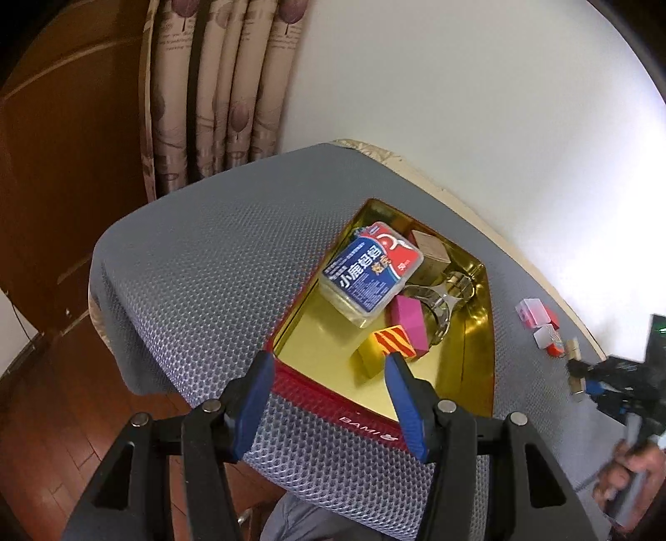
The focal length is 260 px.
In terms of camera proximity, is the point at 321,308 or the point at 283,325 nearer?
the point at 283,325

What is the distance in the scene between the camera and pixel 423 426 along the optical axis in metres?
0.067

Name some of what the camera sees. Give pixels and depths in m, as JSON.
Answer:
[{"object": "pink block", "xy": [410, 325], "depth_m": 0.223}, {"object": "tan cardboard-looking cube", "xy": [431, 249], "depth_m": 0.262}, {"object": "gold-lined tin", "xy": [465, 366], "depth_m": 0.219}]

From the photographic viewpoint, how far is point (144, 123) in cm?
35.5

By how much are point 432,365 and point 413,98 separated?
535 millimetres

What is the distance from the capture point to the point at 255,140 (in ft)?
2.101

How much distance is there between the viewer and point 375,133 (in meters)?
0.529

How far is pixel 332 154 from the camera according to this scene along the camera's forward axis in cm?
46.0

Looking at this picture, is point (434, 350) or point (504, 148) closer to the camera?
point (434, 350)

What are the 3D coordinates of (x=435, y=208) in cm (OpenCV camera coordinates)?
(20.6, -14.8, 43.8)

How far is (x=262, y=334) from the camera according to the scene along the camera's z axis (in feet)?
0.657

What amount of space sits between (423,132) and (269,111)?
0.422m

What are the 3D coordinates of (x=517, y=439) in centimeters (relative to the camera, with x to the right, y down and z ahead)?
(5.7, 4.6, 5.0)

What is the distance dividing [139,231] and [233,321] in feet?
0.537

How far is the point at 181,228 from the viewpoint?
0.799ft

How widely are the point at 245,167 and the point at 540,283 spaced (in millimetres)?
629

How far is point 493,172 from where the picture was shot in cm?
41.7

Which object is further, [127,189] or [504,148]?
[127,189]
